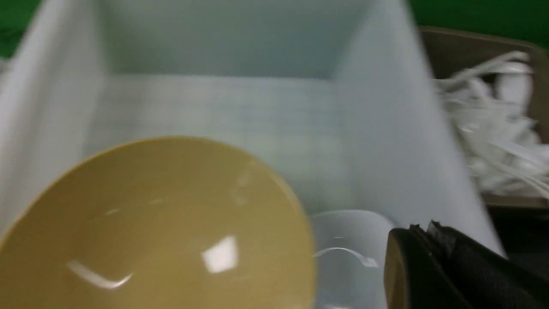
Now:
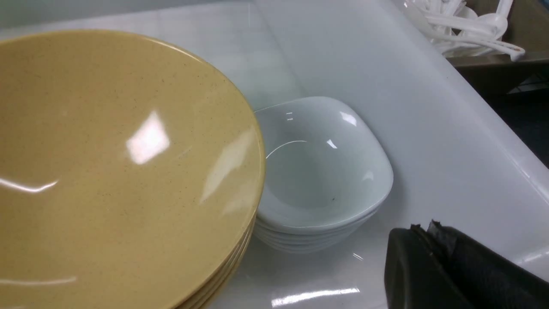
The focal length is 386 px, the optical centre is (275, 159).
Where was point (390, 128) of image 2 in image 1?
hidden
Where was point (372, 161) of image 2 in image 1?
hidden
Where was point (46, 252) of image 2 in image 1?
out of view
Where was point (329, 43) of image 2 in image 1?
[386, 157]
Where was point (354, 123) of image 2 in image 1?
hidden
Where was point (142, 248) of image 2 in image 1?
out of view
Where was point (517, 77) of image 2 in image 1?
out of view
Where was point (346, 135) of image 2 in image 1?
hidden
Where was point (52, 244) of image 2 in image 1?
out of view
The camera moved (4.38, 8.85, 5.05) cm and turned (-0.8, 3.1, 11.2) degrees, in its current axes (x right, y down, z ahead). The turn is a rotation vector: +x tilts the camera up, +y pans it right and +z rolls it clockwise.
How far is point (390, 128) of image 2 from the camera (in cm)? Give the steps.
Same point in image 1: hidden, so can't triangulate
Depth ~ 33.3 cm
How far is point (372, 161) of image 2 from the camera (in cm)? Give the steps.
Same point in image 1: hidden, so can't triangulate
Depth ~ 31.4 cm
